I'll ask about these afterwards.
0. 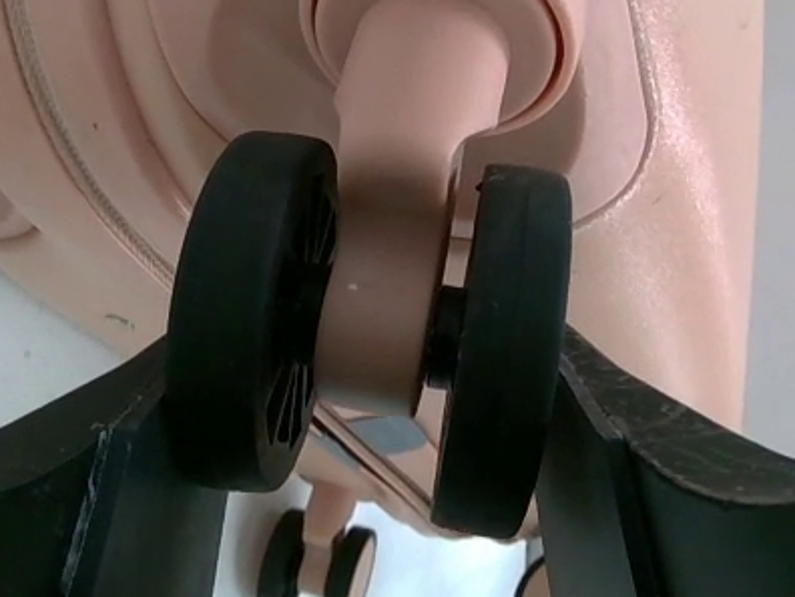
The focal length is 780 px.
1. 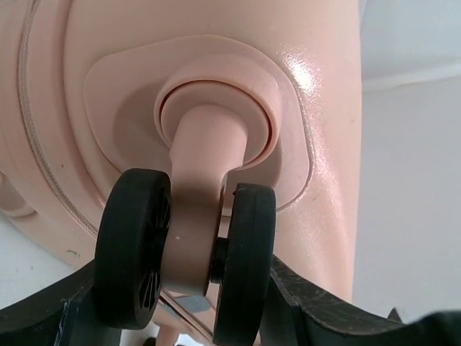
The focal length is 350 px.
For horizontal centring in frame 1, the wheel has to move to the right.
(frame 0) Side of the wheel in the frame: left.
